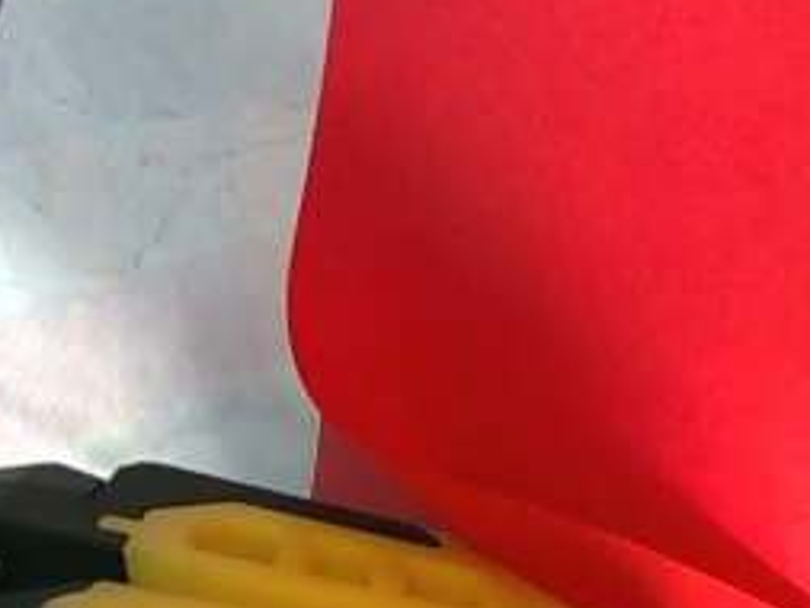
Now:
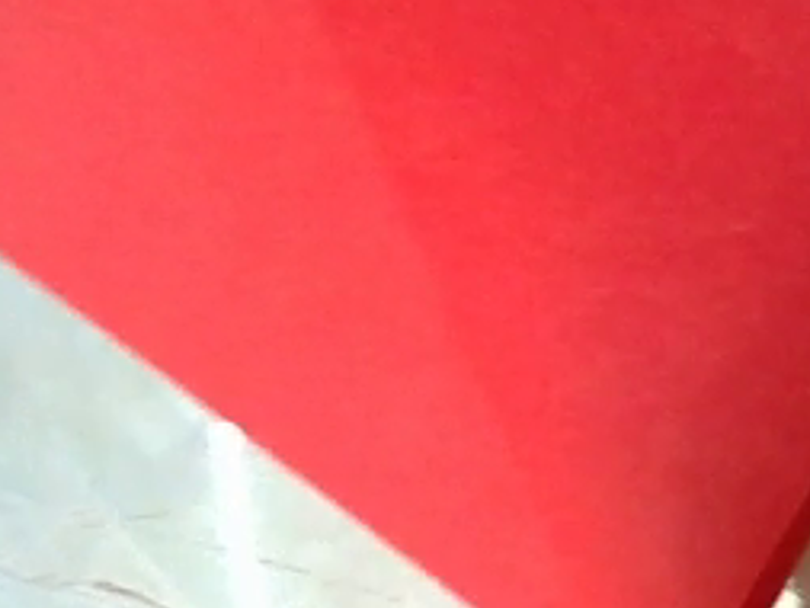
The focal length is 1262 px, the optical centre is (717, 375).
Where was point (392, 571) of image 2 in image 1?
out of view
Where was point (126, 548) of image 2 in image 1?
out of view
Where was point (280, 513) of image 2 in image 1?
out of view
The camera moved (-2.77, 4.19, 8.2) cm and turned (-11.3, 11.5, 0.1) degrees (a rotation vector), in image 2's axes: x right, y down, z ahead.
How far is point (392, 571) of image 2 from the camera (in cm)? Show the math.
Same point in image 1: out of view, so can't triangulate
Depth by eye: about 11.2 cm
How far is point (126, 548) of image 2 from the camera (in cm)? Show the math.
Same point in image 1: out of view, so can't triangulate
Depth by eye: about 13.2 cm
